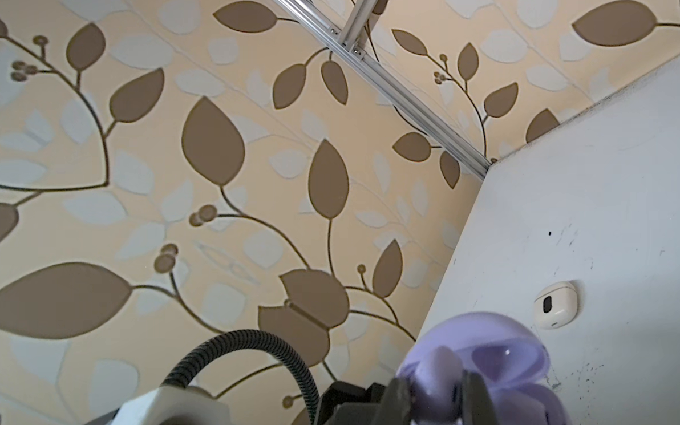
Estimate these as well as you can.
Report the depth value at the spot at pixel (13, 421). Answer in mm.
600 mm.
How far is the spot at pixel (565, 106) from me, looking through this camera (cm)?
63.1 cm.
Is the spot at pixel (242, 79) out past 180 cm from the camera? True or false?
False.
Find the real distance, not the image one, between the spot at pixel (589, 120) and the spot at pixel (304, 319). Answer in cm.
58.0 cm.
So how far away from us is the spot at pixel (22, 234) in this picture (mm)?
645 mm.
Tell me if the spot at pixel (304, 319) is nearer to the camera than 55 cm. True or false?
False.
